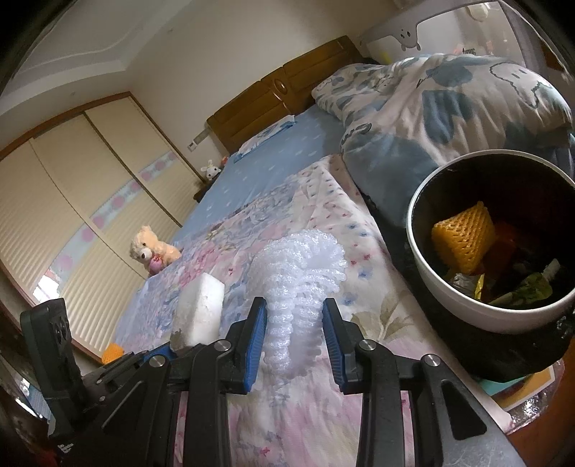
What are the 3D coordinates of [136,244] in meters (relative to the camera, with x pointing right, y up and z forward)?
(-0.553, 0.007, 0.642)

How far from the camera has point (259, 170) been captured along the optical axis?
1.108 m

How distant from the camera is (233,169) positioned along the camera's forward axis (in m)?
1.661

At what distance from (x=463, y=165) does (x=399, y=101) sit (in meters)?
0.291

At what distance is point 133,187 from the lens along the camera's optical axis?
65.97 inches

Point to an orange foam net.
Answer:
(463, 240)

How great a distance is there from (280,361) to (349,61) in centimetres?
242.7

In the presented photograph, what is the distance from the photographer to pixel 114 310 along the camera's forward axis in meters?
1.167

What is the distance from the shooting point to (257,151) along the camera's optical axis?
66.02 inches

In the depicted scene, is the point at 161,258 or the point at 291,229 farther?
the point at 161,258

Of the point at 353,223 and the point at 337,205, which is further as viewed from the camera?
the point at 337,205

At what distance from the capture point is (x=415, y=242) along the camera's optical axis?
0.545 feet

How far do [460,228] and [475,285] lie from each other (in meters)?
0.061

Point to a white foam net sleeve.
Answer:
(302, 287)

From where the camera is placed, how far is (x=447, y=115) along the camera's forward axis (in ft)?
0.817

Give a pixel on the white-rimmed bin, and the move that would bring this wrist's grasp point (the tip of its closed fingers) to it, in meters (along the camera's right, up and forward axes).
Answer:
(449,305), offset (0.110, -0.006, -0.004)

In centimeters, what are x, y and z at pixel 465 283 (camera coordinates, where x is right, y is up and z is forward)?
(17.5, -3.8, 17.2)

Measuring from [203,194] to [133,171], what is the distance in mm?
872

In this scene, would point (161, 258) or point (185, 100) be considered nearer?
point (161, 258)

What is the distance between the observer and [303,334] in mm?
107
